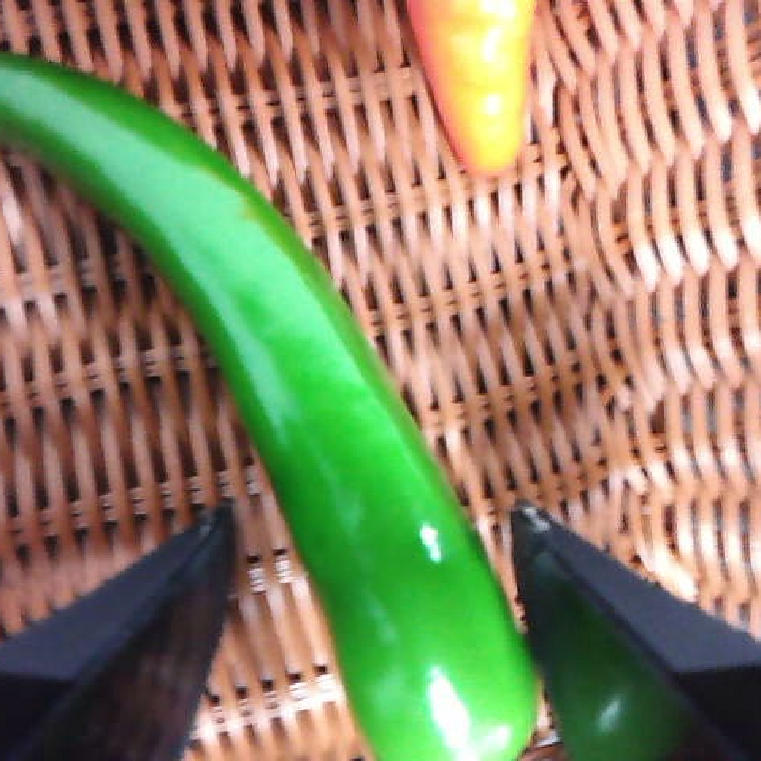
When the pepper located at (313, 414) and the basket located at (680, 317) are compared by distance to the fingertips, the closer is the pepper.
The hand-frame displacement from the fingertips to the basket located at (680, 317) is 2.3 inches right, 1.4 inches up and 0.6 inches forward.
